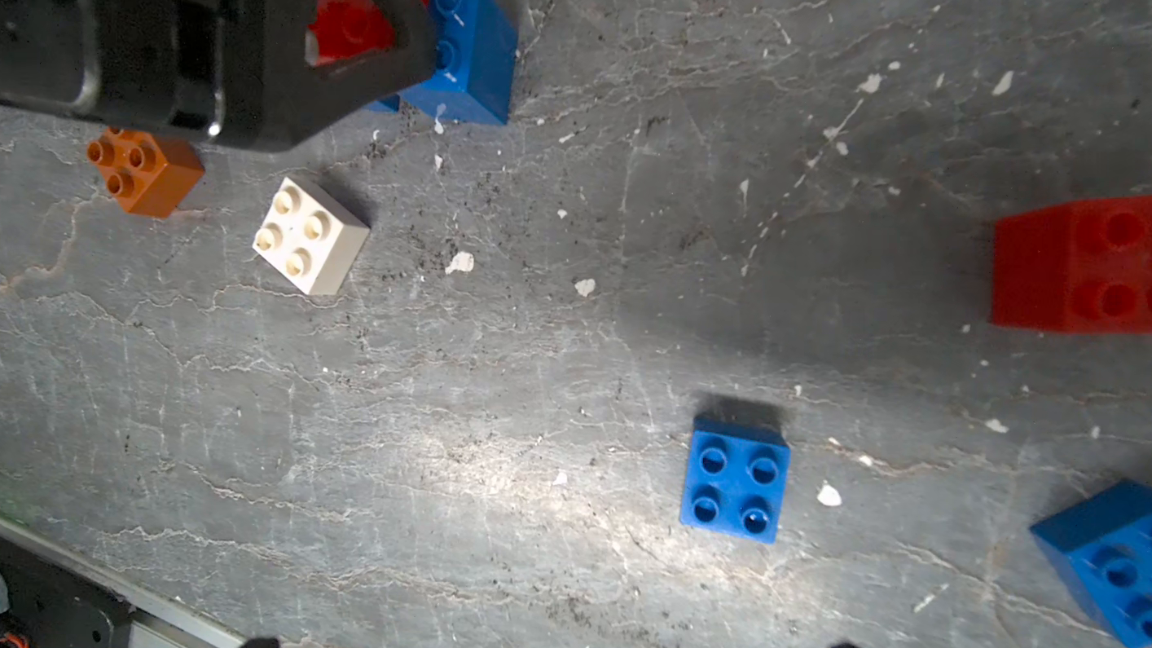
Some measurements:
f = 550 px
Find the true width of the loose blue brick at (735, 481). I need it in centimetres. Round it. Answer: 3cm
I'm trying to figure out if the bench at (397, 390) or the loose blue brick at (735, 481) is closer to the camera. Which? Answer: the loose blue brick
